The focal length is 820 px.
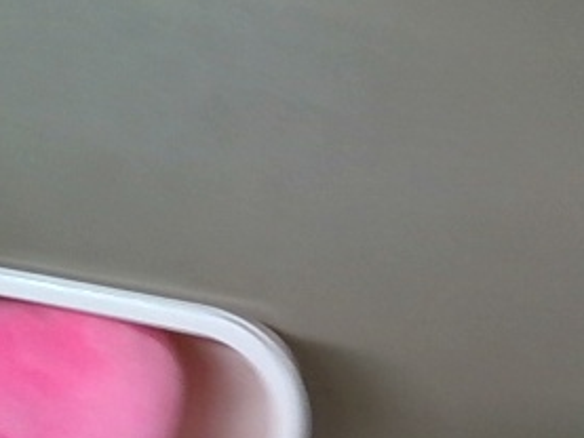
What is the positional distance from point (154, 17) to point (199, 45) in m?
0.036

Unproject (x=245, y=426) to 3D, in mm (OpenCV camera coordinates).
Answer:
(-30, 140, 548)

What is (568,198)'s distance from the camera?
53.1 cm

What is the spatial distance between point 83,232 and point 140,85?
4.29 inches

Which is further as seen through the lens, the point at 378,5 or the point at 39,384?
the point at 378,5

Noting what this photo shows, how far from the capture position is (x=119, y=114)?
58.6 cm

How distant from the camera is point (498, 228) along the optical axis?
21.23 inches

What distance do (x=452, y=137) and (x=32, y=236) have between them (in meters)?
0.299

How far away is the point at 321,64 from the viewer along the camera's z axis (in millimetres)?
561

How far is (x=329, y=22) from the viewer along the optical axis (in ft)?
1.840

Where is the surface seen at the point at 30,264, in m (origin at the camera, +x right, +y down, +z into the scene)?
(-0.180, 0.033, 0.597)

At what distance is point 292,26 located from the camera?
1.854 ft

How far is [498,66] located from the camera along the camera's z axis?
540mm

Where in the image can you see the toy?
[11, 417]

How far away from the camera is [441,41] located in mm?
547

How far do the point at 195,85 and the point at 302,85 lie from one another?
7.3cm

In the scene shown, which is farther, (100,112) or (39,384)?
(100,112)

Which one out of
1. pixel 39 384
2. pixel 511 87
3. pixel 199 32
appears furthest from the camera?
pixel 199 32
